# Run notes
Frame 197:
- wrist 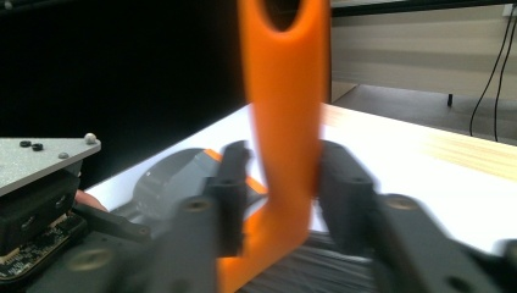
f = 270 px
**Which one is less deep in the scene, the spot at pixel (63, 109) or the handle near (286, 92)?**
The handle near (286, 92)

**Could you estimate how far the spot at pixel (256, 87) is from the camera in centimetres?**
8.4cm

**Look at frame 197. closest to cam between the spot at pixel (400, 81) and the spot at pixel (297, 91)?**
The spot at pixel (297, 91)

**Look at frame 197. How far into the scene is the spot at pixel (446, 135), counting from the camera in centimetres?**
40.5cm

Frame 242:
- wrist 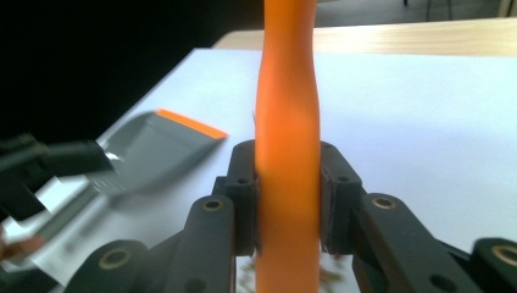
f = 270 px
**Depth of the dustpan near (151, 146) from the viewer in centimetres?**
38.6cm

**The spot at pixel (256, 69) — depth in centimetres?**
41.5cm

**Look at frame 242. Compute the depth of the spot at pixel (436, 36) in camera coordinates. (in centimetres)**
33.6cm

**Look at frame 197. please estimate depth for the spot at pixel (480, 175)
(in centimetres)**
30.0cm

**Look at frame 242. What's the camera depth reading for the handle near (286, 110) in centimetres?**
8.2cm

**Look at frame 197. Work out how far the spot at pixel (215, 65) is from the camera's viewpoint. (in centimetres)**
79.7cm

